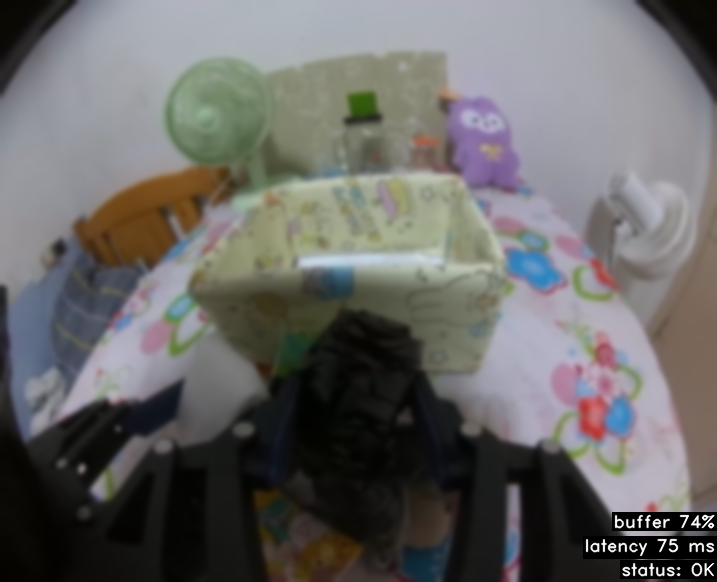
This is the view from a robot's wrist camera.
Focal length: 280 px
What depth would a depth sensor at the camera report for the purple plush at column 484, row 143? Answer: 15.8 inches
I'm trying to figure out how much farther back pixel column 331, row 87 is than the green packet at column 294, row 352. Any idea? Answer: 11.7 inches
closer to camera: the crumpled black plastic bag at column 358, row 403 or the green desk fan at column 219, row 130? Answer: the crumpled black plastic bag
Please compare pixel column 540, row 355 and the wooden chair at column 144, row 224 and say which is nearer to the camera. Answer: pixel column 540, row 355
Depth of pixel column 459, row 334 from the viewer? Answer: 6.2 inches
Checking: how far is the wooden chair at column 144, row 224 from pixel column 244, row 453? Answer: 39.3 inches
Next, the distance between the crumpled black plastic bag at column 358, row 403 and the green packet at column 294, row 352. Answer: 3.3 inches
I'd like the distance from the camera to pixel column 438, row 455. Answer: 2.6 inches
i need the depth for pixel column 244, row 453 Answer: 2.6 inches
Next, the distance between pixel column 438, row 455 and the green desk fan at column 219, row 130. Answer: 19.6 inches
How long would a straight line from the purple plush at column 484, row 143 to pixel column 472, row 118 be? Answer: 2.4 inches
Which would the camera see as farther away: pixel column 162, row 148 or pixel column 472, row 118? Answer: pixel column 162, row 148
